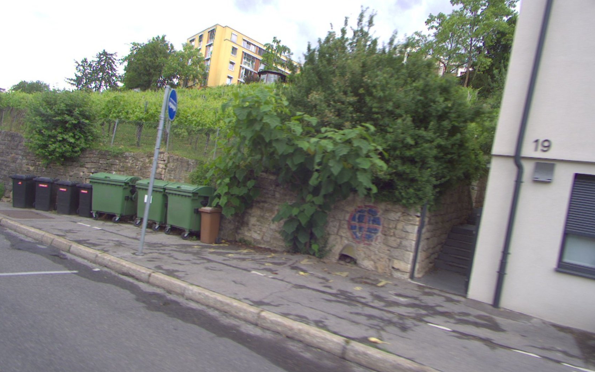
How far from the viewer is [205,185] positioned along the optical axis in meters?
9.90

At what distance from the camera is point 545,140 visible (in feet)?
20.1

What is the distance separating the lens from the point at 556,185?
19.8 ft

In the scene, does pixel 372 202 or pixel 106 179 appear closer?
pixel 372 202

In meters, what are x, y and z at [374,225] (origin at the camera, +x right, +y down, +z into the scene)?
(1.73, 0.87, 7.84)

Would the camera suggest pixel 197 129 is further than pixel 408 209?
Yes

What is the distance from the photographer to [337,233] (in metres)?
8.30

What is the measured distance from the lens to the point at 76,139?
12.1 meters

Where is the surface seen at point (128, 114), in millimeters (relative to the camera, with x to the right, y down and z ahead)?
(-6757, -2736, 14045)

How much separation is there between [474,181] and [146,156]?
1057 cm

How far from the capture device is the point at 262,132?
22.4ft

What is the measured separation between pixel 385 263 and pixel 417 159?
89.0 inches

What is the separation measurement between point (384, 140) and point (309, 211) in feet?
7.03

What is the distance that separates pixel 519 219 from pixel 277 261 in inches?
191

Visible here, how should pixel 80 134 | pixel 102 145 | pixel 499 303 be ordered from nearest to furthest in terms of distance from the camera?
pixel 499 303, pixel 80 134, pixel 102 145

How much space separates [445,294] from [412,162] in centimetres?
262

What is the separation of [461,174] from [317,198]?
3067mm

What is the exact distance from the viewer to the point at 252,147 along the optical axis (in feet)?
23.6

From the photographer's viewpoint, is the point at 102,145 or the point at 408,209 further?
the point at 102,145

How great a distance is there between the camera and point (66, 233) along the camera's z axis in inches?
323

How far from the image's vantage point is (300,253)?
28.1 ft

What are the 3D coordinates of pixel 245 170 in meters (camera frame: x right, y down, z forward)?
(-1.39, -0.39, 9.40)

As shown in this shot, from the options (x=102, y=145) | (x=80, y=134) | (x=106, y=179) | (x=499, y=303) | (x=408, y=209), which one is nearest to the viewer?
(x=499, y=303)
